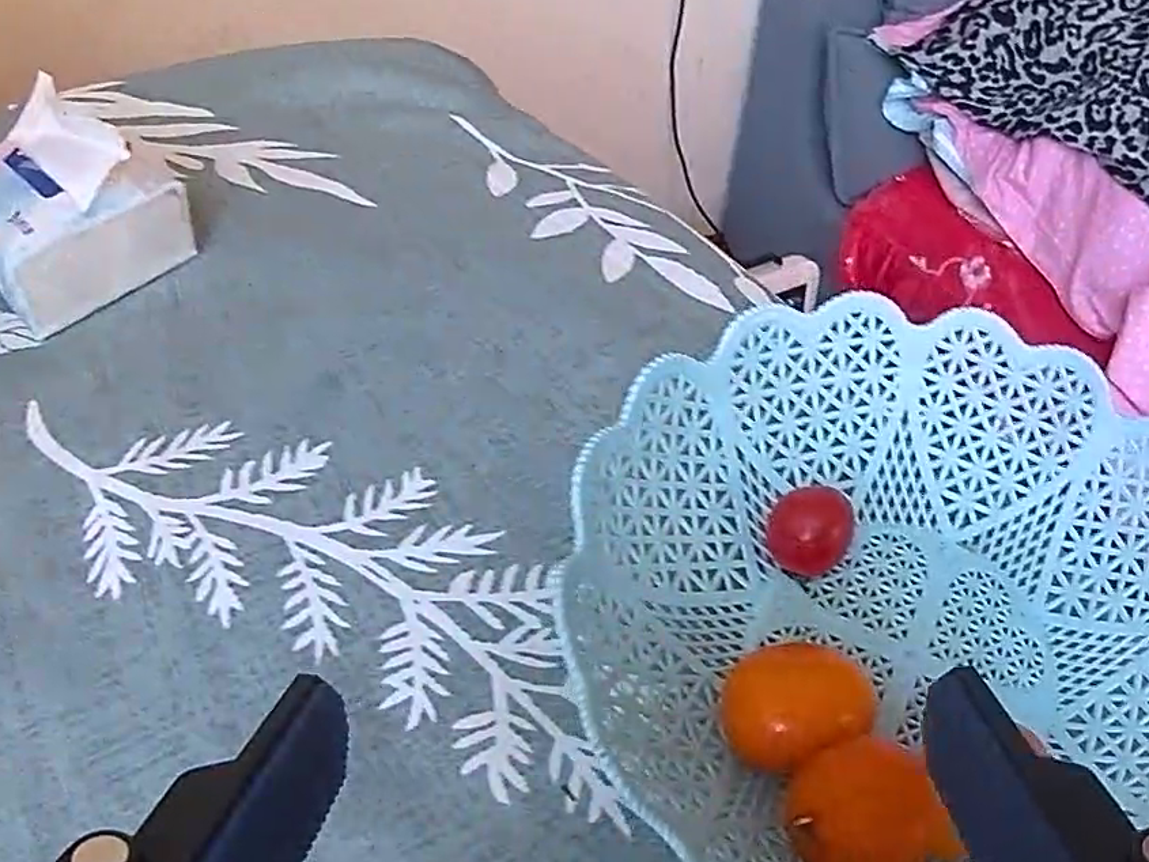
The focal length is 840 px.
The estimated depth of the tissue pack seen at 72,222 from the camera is 28.6 centimetres.
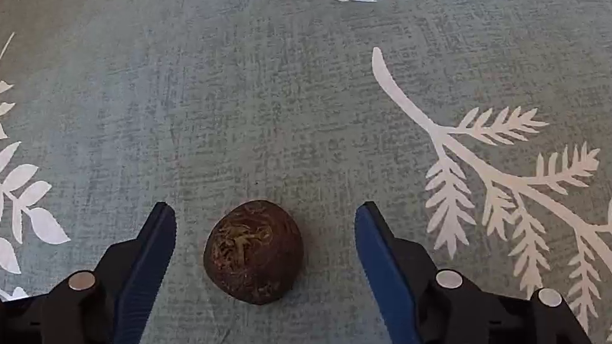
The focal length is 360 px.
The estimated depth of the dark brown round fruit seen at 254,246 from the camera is 12.7 centimetres.
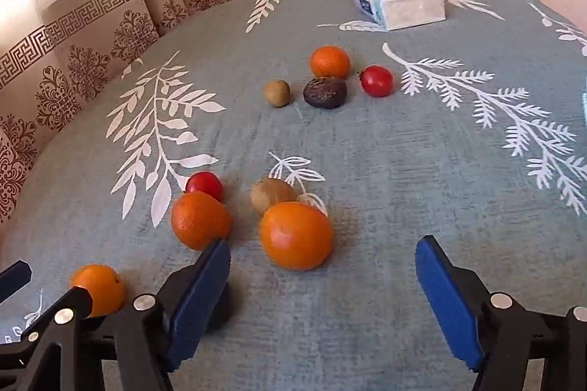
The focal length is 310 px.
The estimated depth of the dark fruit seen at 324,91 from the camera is 26.0 centimetres.
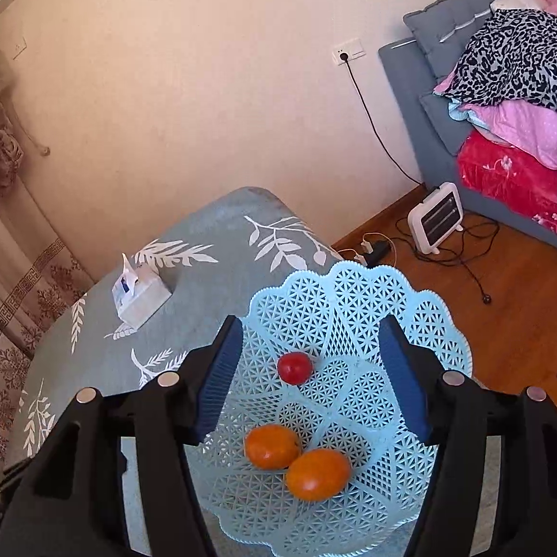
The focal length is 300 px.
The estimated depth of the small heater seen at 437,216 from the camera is 123.1 centimetres.
